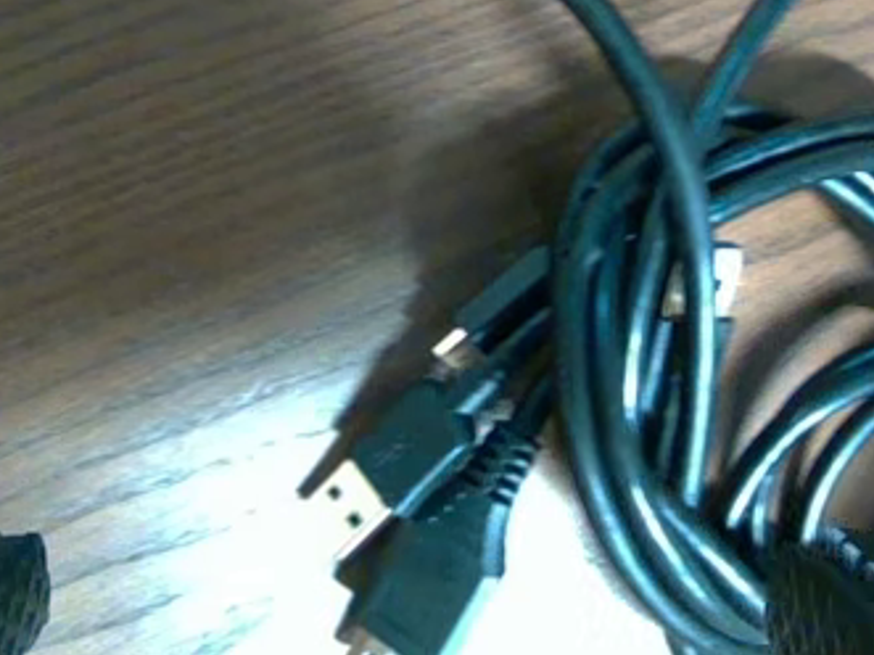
Q1. Find a coil. Give the pixel, then the depth in m.
A1. [862, 434], 0.170 m

